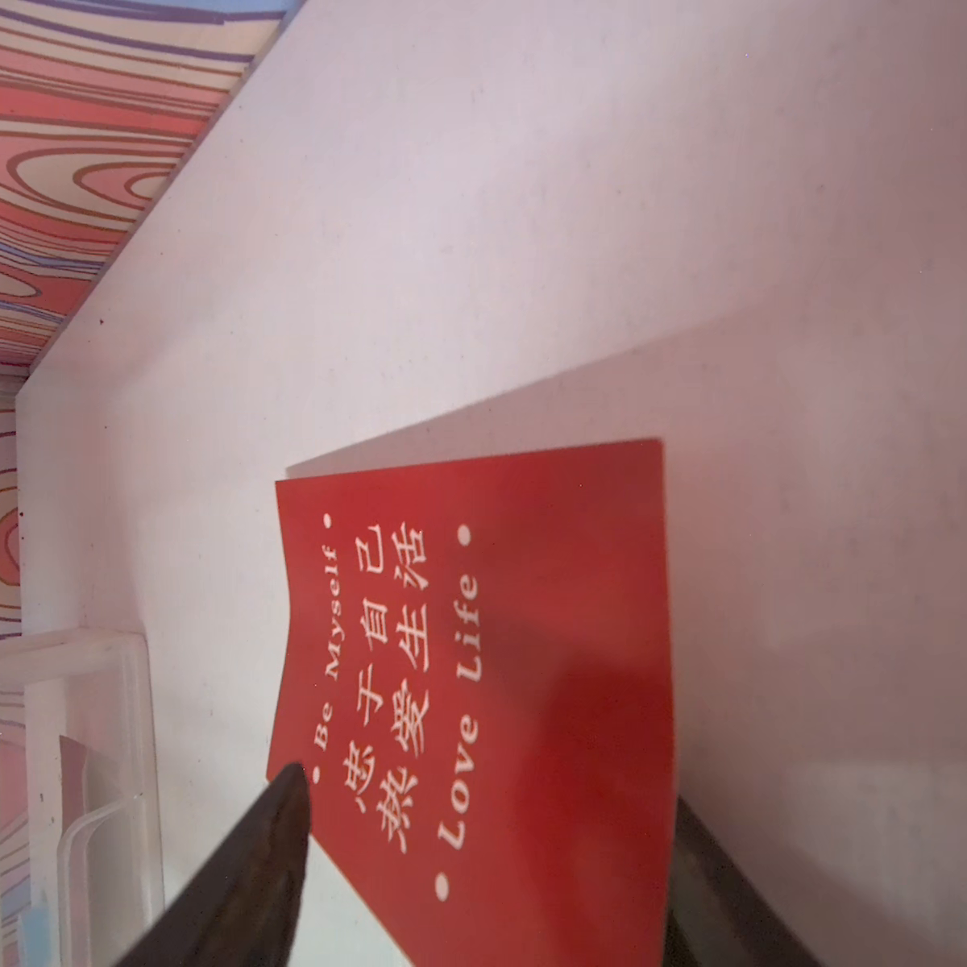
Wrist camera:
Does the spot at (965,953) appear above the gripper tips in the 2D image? No.
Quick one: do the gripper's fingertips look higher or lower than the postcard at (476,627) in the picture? The gripper's fingertips are lower in the picture.
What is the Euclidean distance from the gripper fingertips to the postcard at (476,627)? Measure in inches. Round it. Around 1 in to the postcard at (476,627).
